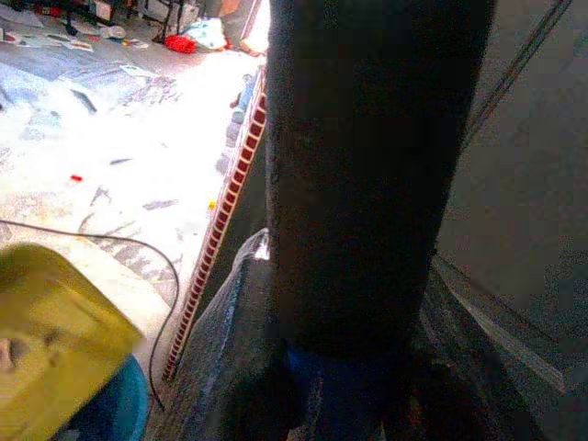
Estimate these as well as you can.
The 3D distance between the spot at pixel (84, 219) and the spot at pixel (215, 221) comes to 73.4 cm.
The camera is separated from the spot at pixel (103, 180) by 125.0 cm.
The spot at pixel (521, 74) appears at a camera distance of 33.4 cm.
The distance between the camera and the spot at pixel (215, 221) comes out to 54.6 cm.
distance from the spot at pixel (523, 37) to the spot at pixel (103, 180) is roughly 125.0 cm
